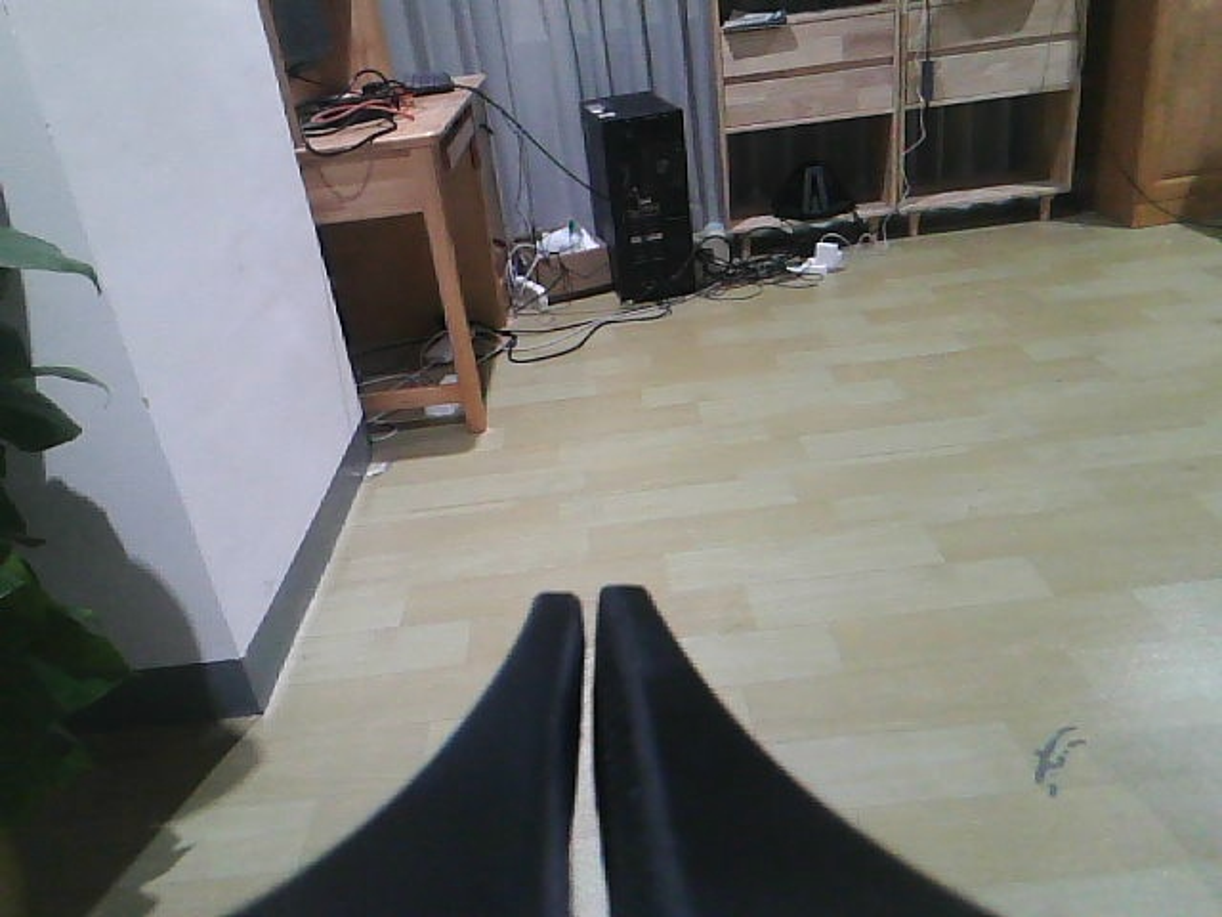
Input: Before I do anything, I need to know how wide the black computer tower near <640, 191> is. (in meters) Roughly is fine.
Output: 0.3 m
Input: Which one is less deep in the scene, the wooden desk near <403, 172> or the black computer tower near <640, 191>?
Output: the wooden desk
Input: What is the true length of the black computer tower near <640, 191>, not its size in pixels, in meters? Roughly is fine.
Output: 0.7 m
